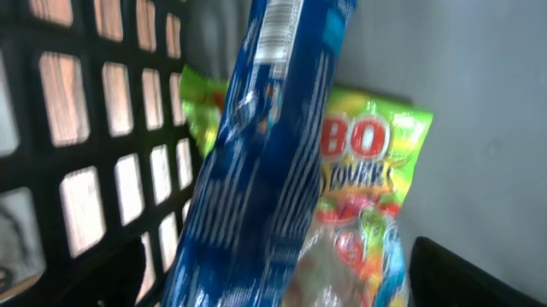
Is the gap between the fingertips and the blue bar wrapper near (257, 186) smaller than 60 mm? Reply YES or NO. YES.
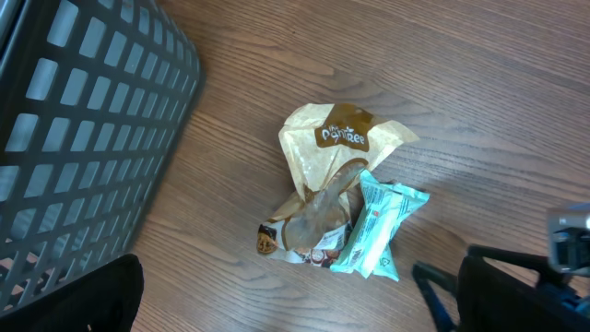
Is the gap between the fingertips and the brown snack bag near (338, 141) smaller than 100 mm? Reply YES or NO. NO.
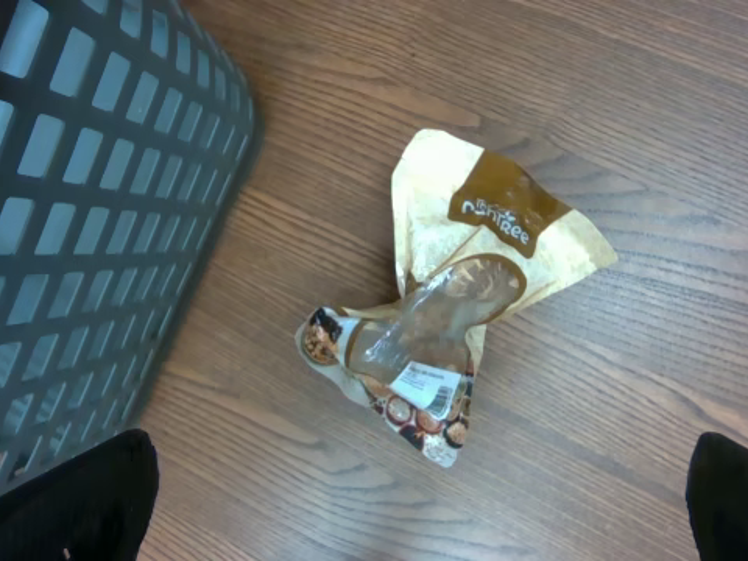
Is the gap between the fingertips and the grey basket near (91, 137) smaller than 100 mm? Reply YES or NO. NO.
